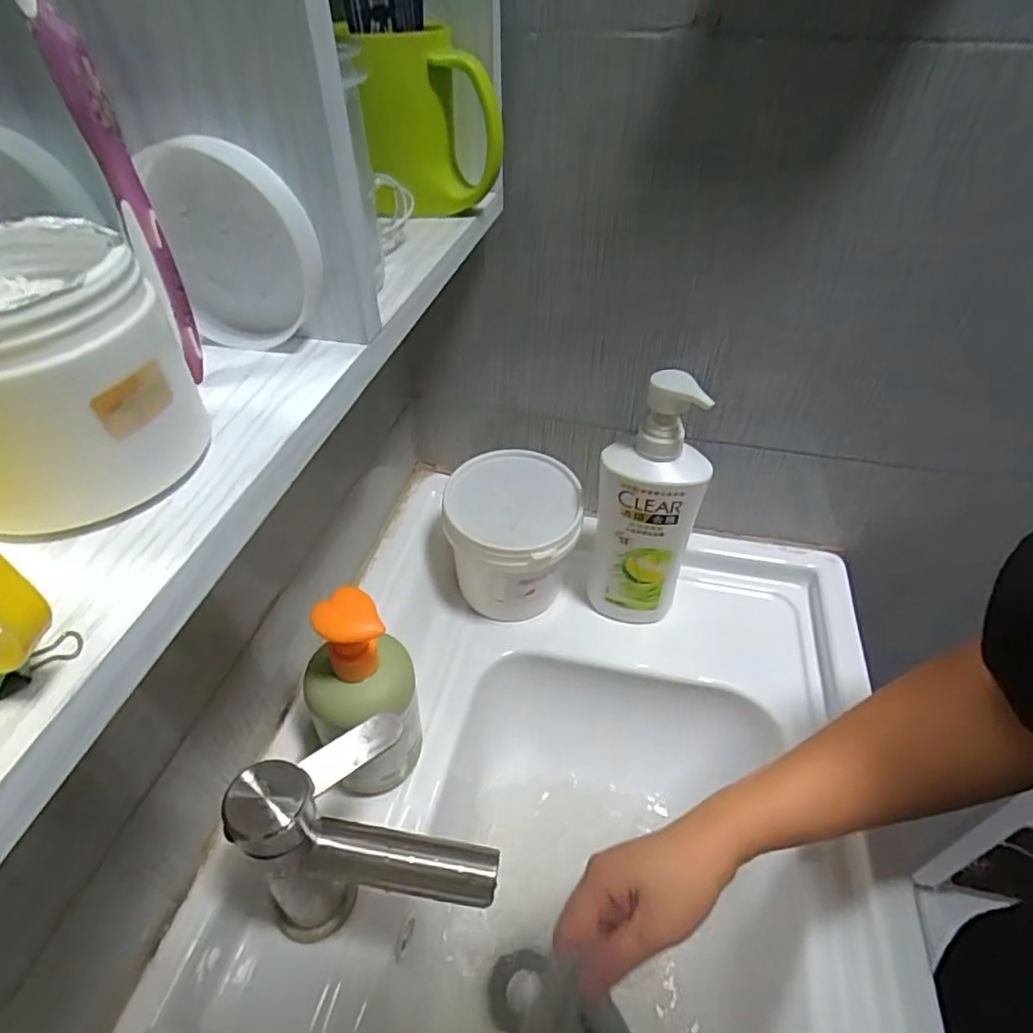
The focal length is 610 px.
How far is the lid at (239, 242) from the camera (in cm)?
25.1
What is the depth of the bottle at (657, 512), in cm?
52.4
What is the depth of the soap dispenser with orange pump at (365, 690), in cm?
40.9
